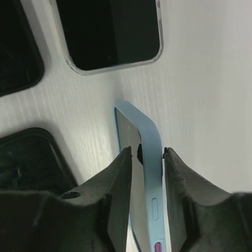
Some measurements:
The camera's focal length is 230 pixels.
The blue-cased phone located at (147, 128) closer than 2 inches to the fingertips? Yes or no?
Yes

